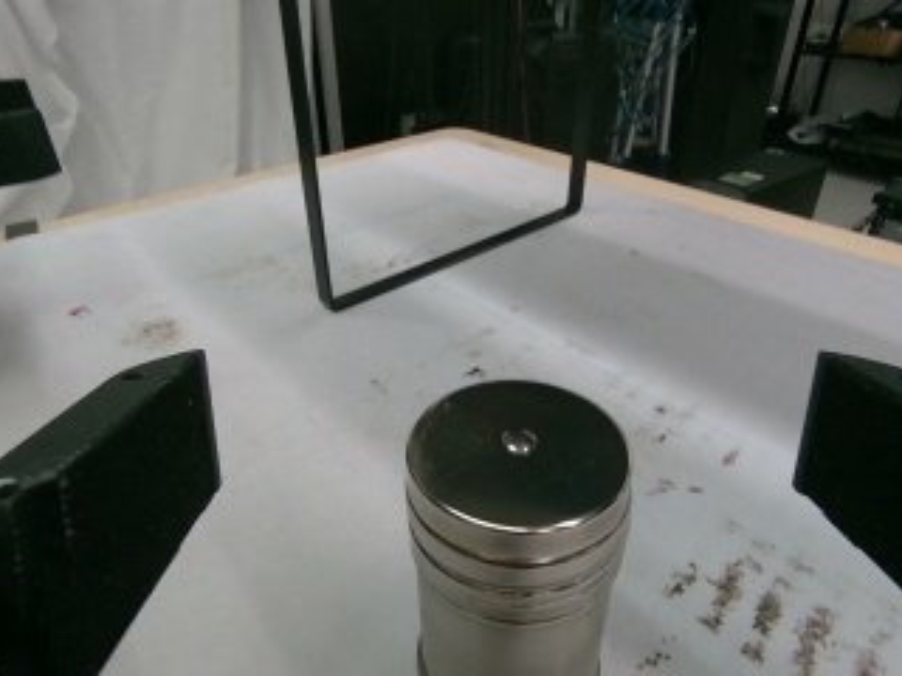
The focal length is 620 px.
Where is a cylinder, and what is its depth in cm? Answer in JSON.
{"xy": [517, 536], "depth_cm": 9.3}
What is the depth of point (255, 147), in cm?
168.1
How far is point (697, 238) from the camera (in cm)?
37.7
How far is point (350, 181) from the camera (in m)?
0.480
